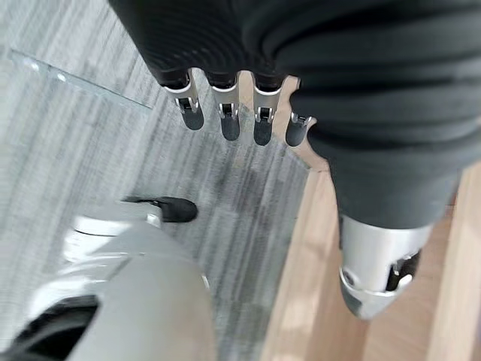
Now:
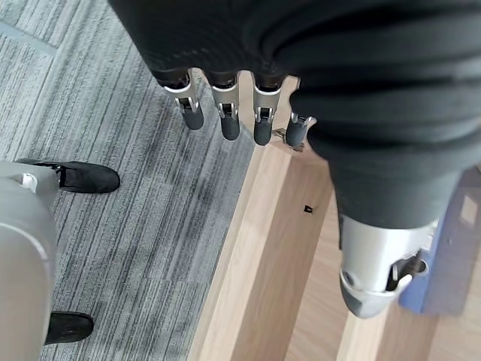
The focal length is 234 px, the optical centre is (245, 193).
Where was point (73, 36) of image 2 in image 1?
[163, 99]
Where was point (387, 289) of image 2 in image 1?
on the gripper
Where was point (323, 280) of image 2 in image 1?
[389, 307]
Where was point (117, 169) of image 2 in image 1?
[195, 201]
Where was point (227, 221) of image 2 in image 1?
[286, 245]
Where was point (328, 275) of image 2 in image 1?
[394, 302]
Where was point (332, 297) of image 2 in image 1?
[401, 325]
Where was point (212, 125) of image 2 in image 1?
[269, 159]
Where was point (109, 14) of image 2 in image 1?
hidden
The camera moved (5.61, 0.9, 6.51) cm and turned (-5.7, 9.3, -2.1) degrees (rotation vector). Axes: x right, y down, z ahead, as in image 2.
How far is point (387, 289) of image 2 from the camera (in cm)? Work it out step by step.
Same point in image 1: it moves with the camera, so can't triangulate
Depth by eye ≈ 7.7 cm
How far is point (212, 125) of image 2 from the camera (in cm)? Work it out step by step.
Same point in image 1: (269, 159)
Lens distortion: small
With the camera's turn undone = (269, 159) rotated by (5.7, -9.3, 2.1) degrees = (233, 135)
Disparity in x = 233 - 212 = 21 px
Pixels from centre = 233 - 245 = -12 px
Depth = (focal length × move right - pixels from centre × move ahead) / disparity = (234 × 5.61 - (-12) × 6.51) / 21 = (1312.74 - (-78.12)) / 21 = 1390.86 / 21 = 66.2 cm
